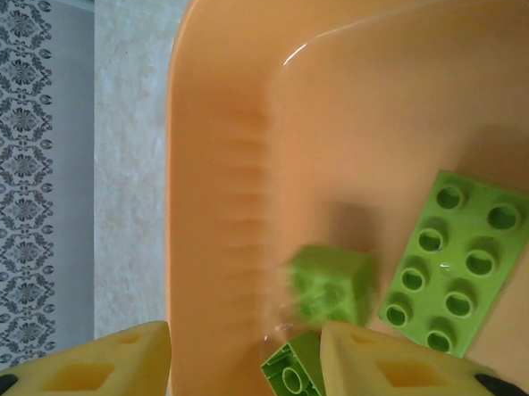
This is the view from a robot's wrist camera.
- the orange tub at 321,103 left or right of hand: right
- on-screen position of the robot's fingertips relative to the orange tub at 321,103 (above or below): below
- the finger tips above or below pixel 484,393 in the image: above
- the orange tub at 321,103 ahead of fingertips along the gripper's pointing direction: 12 centimeters
